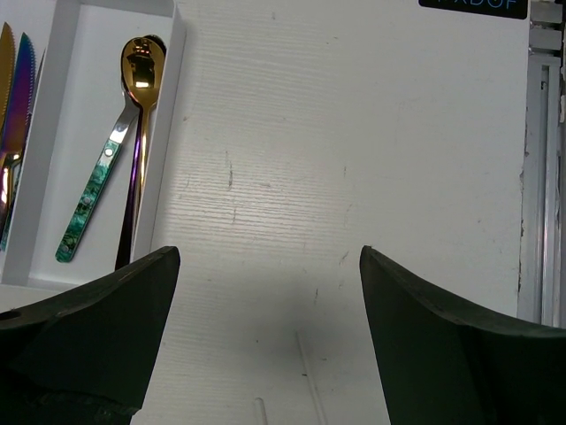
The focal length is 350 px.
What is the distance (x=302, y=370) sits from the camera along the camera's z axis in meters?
0.306

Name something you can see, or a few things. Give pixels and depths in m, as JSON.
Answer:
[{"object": "white table", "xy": [354, 133], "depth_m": 0.326}]

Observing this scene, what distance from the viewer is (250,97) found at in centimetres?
32.5

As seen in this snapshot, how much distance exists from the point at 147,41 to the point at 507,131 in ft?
1.122

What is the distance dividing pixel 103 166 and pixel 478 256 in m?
0.350

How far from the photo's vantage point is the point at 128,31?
32.3 cm

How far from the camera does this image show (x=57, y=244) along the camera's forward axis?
30.5 cm

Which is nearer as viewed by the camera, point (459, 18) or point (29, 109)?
point (29, 109)

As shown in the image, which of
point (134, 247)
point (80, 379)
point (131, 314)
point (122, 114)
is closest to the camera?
point (80, 379)

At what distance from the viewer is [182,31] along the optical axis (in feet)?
1.045

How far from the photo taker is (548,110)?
35.4 cm

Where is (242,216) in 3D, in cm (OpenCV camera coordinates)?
(-3.7, -0.1, 31.6)

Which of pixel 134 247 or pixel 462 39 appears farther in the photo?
pixel 462 39

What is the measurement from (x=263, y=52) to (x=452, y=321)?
317mm

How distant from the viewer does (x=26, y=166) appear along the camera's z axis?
0.289 metres

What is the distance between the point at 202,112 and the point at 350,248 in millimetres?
186

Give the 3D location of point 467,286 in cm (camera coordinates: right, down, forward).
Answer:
(17.0, 6.3, 31.7)

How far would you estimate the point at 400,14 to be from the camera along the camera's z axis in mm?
337
